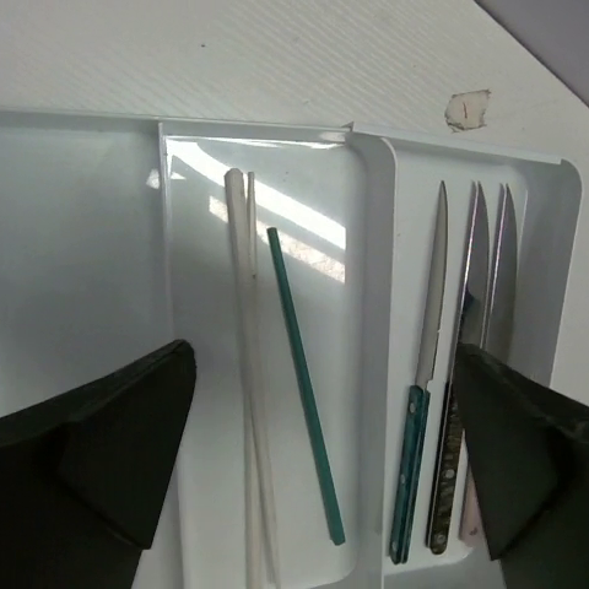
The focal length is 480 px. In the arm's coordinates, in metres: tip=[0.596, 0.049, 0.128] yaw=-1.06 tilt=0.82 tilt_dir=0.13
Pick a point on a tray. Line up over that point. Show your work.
Tray: at (95, 260)
Spot straight below the gripper: (256, 306)
Gap right in the image ≈ -0.073 m
Gap up in the image ≈ 0.025 m
Image right, in the arm's axes = (cos(yaw), sin(yaw)) = (cos(-1.06), sin(-1.06)) = (0.489, -0.872)
Image up, in the arm's axes = (-sin(yaw), cos(yaw)) = (0.872, 0.489)
Move = gap right × image right + gap up × image up = -0.073 × (0.489, -0.872) + 0.025 × (0.872, 0.489) = (-0.014, 0.076) m
Goal = tip + move = (0.596, 0.049) + (-0.014, 0.076) = (0.582, 0.125) m
Distance to move = √((-0.014)² + 0.076²) = 0.077 m
Already lined up (within 0.02 m)? 0.077 ≥ 0.02, so no
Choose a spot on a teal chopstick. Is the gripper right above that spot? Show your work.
Teal chopstick: at (288, 307)
Spot straight below the gripper: (256, 306)
Gap right in the image ≈ 0.017 m
Gap up in the image ≈ -0.001 m
Image right, in the arm's axes = (cos(yaw), sin(yaw)) = (cos(-1.06), sin(-1.06)) = (0.489, -0.872)
Image up, in the arm's axes = (-sin(yaw), cos(yaw)) = (0.872, 0.489)
Move = gap right × image right + gap up × image up = 0.017 × (0.489, -0.872) + (-0.001) × (0.872, 0.489) = (0.007, -0.015) m
Goal = tip + move = (0.596, 0.049) + (0.007, -0.015) = (0.603, 0.034) m
Distance to move = √(0.007² + (-0.015)²) = 0.017 m
Lined up (within 0.02 m)? 0.017 < 0.02, so yes
